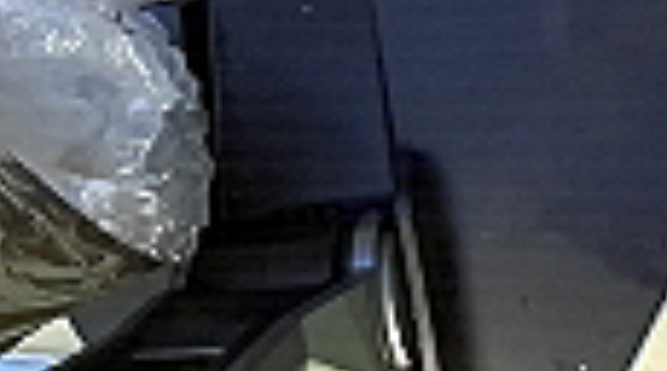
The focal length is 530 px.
From the viewpoint of this shot, is the surface at 258,14 under 90 cm away?
=> yes
quick q: the trash bag at 60,84 under 20 cm from the cam?
=> no
Find the depth of the surface at 304,26. Give it in cm. Number only.
=> 48.5
Of the surface at 635,95 and the surface at 287,72, which one is farther from the camera?
=> surface at 287,72
Verify: the surface at 89,101 has smaller depth from the camera than the surface at 542,43.
=> yes
Is the surface at 426,228 at less than 70 cm from the camera?
=> yes
